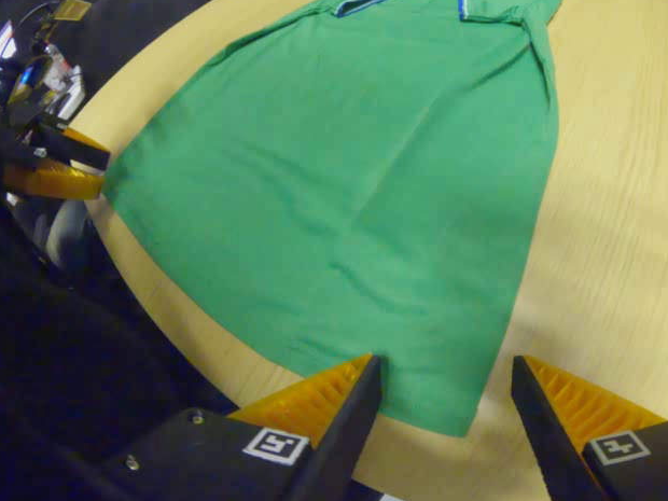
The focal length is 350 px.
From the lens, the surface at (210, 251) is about 22.1 centimeters away.
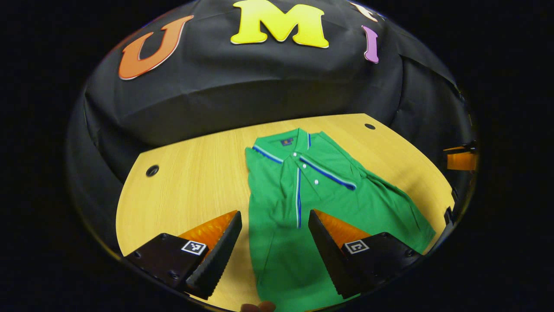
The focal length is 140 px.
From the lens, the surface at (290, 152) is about 34.7 centimeters away.
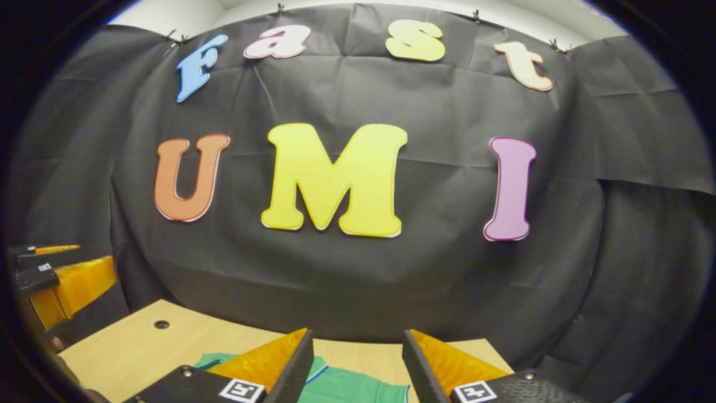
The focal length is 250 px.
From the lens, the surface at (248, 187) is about 58.8 centimeters away.
